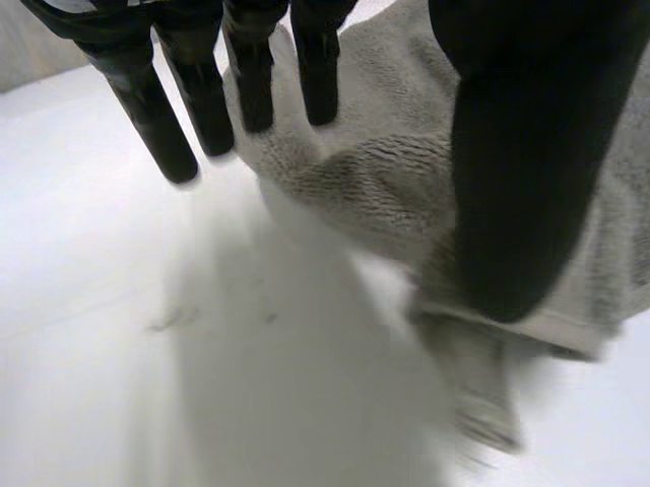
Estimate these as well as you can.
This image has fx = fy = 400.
**What's the straight distance from point <6, 303> over to point <486, 470>?
A) 14.6 centimetres
B) 26.6 centimetres**
B

**Is point <6, 303> further back in the scene than point <238, 422>?
A) No
B) Yes**
B

**Length of the straight line joining point <37, 293> and point <238, 422>?
A) 32.2 centimetres
B) 16.2 centimetres
C) 4.1 centimetres
D) 8.2 centimetres**
B

**Length of the straight line joining point <210, 329> and point <533, 353>?
A) 9.7 centimetres
B) 14.2 centimetres
C) 6.6 centimetres
D) 20.7 centimetres**
B

**In this picture, how far from the camera is point <349, 261>?
A) 20.0 centimetres
B) 13.2 centimetres**
A

**Camera distance of point <533, 353>?
A) 16.0 centimetres
B) 25.0 centimetres
C) 60.6 centimetres
D) 38.9 centimetres**
A

**For this image, determine the depth of point <486, 470>.
A) 4.1 centimetres
B) 9.2 centimetres
C) 6.2 centimetres
D) 13.7 centimetres**
D

